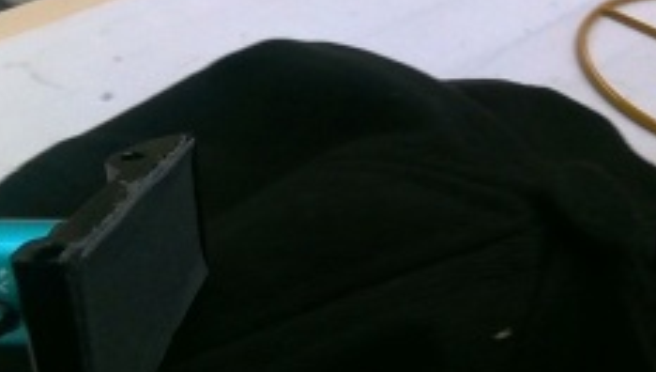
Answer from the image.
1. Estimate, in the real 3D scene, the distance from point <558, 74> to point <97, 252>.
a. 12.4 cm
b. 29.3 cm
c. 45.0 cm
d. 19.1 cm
b
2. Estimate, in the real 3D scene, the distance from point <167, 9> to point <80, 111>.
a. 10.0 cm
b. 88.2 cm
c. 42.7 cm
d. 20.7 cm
a
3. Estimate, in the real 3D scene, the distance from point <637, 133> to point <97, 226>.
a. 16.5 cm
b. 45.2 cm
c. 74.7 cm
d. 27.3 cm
d
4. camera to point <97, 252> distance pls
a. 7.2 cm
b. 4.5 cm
a
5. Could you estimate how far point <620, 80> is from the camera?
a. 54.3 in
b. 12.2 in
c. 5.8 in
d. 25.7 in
b
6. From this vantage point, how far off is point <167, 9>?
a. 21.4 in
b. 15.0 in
b
